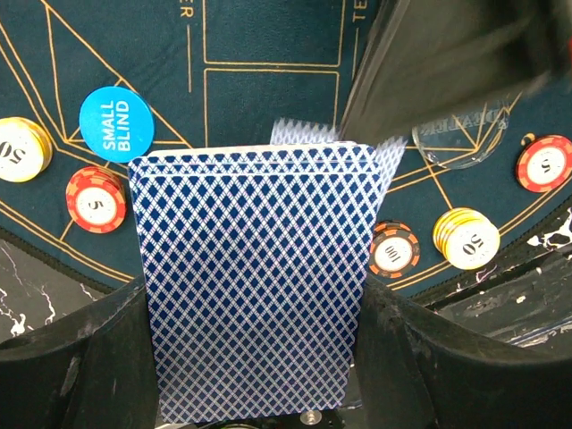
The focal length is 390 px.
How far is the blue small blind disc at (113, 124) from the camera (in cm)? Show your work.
Physical size ≈ 5.0 cm
Edge pixels: (84, 140), (149, 106)
Size in the image = sqrt((149 - 84)^2 + (140 - 106)^2) = 73 px
Depth = focal length * physical size / size in the image = 390 * 5.0 / 73 = 26.7 cm
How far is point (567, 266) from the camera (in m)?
0.318
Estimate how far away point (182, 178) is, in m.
0.095
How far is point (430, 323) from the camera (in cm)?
8.5
